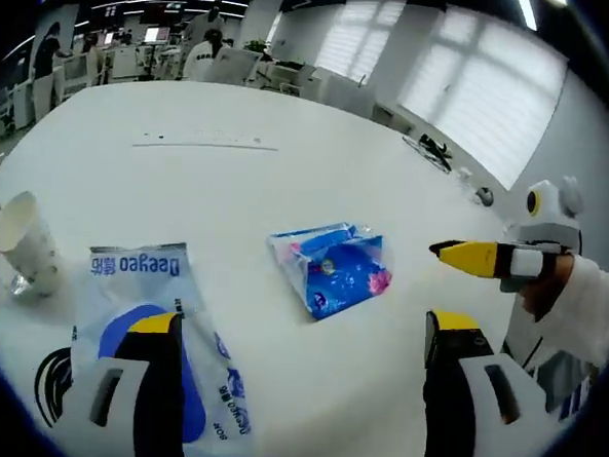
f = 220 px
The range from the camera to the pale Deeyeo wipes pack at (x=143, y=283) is 0.142 meters.
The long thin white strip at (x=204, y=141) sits 0.356 meters from the camera.
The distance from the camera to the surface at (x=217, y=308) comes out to 0.174 meters.
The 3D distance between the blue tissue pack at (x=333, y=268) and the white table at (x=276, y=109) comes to 0.611 meters.
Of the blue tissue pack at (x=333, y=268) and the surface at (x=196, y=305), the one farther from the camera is the blue tissue pack at (x=333, y=268).
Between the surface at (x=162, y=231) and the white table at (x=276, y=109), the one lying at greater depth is the white table at (x=276, y=109).
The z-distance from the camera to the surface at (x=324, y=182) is 0.394 meters.
